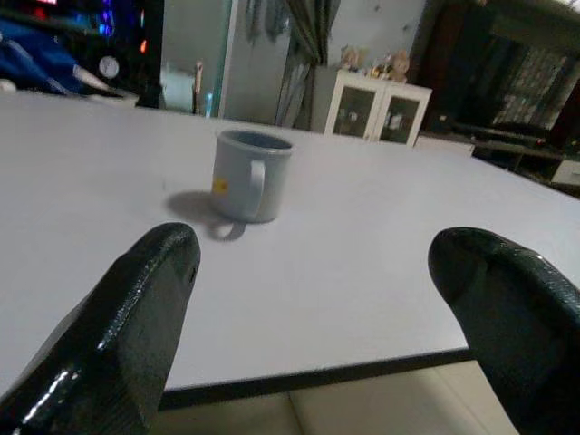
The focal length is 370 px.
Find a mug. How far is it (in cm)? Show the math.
Position in the image: (250, 174)
Edges: (213, 167), (283, 184)
Size in pixels = √((283 - 213)² + (184 - 167)²) = 72 px
True size ≈ 7.2 cm
Distance from the camera = focal length · true size / size in pixels = 370 · 7.2 / 72 = 37.0 cm
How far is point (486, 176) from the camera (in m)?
0.822
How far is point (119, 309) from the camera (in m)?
0.061
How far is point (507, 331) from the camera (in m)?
0.074
